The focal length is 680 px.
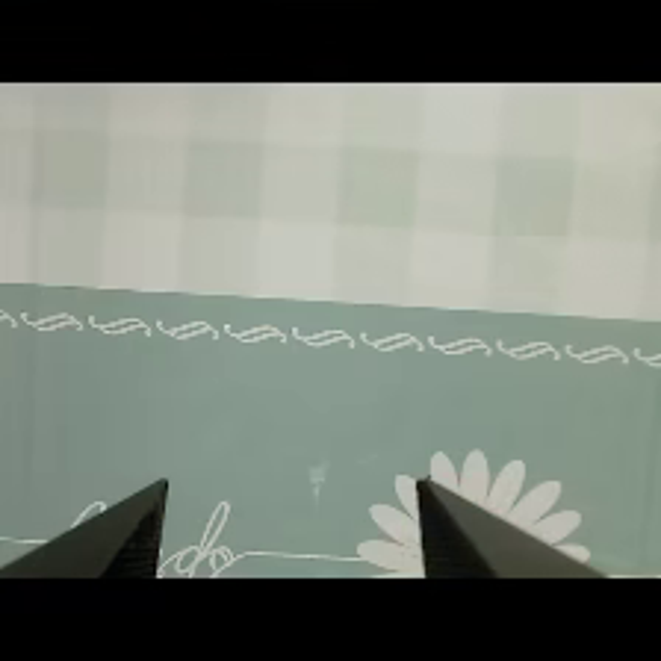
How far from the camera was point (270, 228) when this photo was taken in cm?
35.0

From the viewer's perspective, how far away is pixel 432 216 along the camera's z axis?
349mm

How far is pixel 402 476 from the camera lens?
35.2 centimetres

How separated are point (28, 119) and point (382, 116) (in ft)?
0.60

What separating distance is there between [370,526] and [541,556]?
21.5 cm

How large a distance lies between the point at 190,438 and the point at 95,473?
53mm

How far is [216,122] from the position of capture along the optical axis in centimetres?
35.0

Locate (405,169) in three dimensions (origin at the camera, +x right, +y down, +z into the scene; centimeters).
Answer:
(6.1, -10.3, 34.8)

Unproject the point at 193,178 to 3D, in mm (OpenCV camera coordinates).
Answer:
(-49, -99, 350)

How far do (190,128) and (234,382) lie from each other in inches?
5.25

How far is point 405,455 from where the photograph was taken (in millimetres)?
352

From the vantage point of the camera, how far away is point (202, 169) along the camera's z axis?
0.35 metres

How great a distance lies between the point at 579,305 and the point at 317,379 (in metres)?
0.14

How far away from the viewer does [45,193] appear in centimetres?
35.2

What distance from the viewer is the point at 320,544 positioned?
1.160 feet

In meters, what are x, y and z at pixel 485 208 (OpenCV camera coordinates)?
(0.102, -0.083, 0.348)

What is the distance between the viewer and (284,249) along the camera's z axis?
0.35 m

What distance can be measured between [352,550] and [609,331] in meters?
0.17
